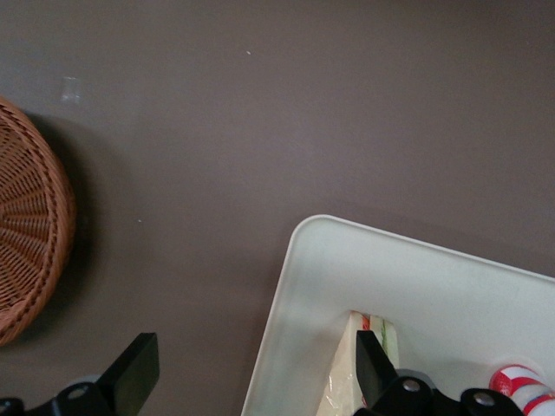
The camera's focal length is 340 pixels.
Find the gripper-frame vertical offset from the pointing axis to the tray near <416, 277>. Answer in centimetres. Down: 4.2 centimetres.
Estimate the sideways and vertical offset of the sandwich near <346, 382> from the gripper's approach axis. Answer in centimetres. Right: 8.0 centimetres / down: 14.8 centimetres.
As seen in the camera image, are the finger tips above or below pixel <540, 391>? Above.
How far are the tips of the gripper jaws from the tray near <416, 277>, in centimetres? 23.0 centimetres.
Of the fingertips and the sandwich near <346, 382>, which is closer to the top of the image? The fingertips.
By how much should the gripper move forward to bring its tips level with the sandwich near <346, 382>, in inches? 6.1 inches.
